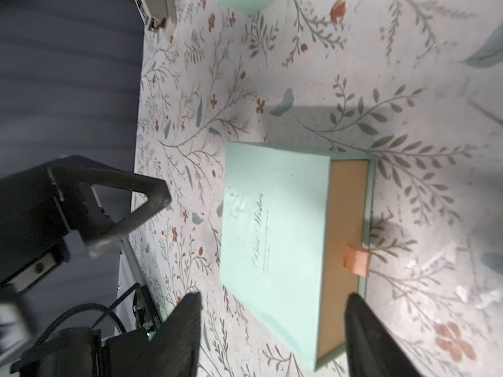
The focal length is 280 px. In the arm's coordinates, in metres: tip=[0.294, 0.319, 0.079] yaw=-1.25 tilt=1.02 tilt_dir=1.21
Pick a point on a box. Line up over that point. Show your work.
Box: pixel (272, 232)
Spot straight below the gripper: (388, 270)
Offset right in the picture ≈ -0.044 m
Offset up in the picture ≈ 0.015 m
Picture right, in the arm's axes = (cos(yaw), sin(yaw)) = (cos(-1.25), sin(-1.25)) = (0.315, -0.949)
Picture up, in the arm's axes = (-sin(yaw), cos(yaw)) = (0.949, 0.315)
Move = offset right * picture right + offset up * picture up = -0.044 * (0.315, -0.949) + 0.015 * (0.949, 0.315) = (0.000, 0.046) m
Goal = tip + move = (0.294, 0.319) + (0.000, 0.046) = (0.294, 0.365) m
Distance to move = sqrt(0.000^2 + 0.046^2) = 0.046 m
Lined up to begin with (within 0.02 m)? 0.046 >= 0.02, so no
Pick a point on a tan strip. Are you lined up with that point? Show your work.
Tan strip: pixel (347, 214)
Spot straight below the gripper: (388, 270)
Offset right in the picture ≈ -0.008 m
Offset up in the picture ≈ 0.026 m
Picture right, in the arm's axes = (cos(yaw), sin(yaw)) = (cos(-1.25), sin(-1.25)) = (0.315, -0.949)
Picture up, in the arm's axes = (-sin(yaw), cos(yaw)) = (0.949, 0.315)
Move = offset right * picture right + offset up * picture up = -0.008 * (0.315, -0.949) + 0.026 * (0.949, 0.315) = (0.022, 0.016) m
Goal = tip + move = (0.294, 0.319) + (0.022, 0.016) = (0.316, 0.335) m
Distance to move = sqrt(0.022^2 + 0.016^2) = 0.027 m
Lined up (within 0.02 m)? 0.027 >= 0.02, so no
